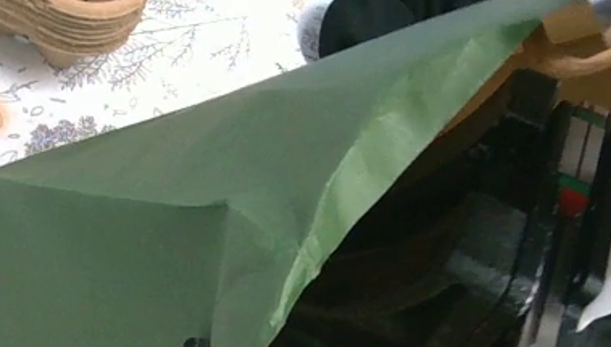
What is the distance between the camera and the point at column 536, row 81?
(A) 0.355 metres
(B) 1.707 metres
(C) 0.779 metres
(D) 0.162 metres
D
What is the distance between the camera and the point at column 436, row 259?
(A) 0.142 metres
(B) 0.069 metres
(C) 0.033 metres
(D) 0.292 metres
A
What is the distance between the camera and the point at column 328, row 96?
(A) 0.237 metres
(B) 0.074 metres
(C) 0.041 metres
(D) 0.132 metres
D
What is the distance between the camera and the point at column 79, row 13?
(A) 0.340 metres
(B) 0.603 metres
A
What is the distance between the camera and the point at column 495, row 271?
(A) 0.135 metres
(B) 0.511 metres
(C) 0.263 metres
A
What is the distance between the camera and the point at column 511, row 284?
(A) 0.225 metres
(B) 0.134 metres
B
